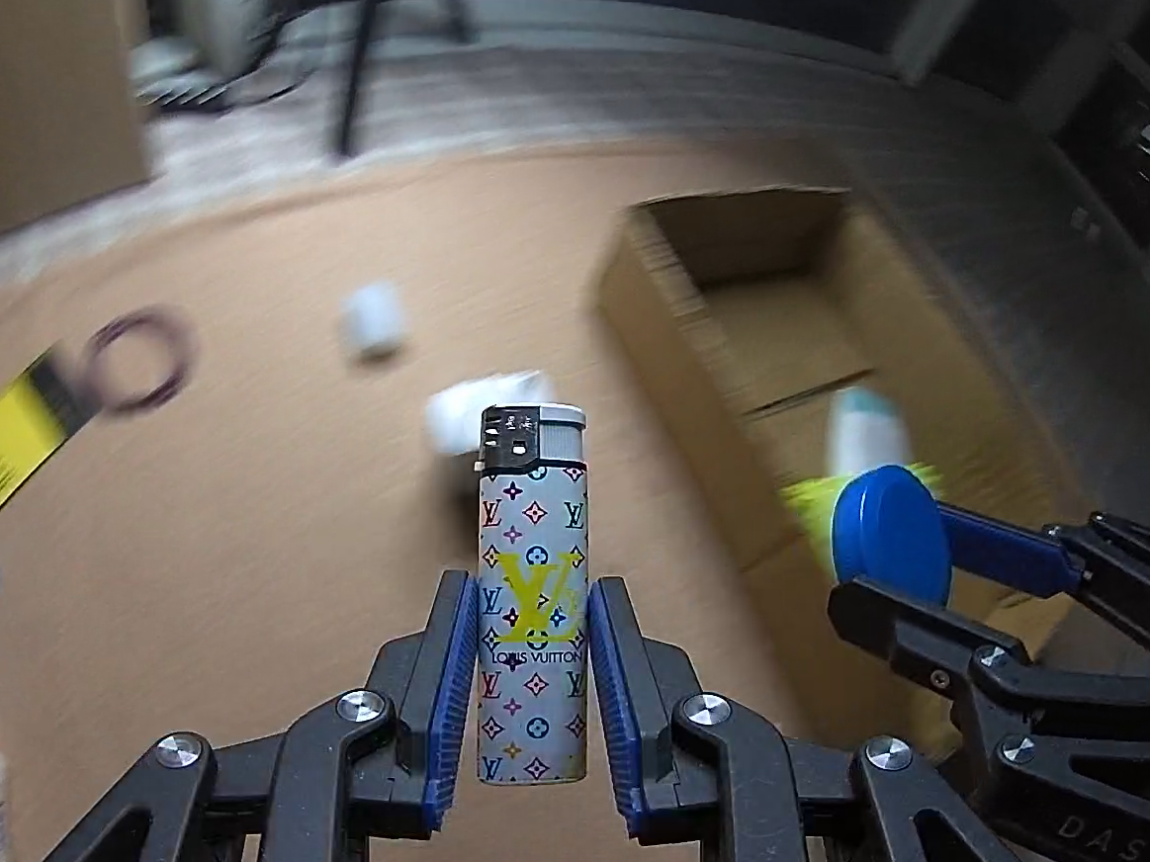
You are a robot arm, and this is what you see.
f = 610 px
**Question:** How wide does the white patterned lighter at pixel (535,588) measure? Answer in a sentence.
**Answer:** Side to side, the width of the white patterned lighter at pixel (535,588) is about 2 cm.

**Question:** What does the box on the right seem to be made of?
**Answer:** It seems to be made of brown cardboard.

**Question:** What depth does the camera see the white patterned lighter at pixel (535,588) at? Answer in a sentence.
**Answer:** The distance from the camera to the white patterned lighter at pixel (535,588) is 12 cm.

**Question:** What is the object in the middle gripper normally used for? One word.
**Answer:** lighting

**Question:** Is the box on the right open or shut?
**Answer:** open at the top

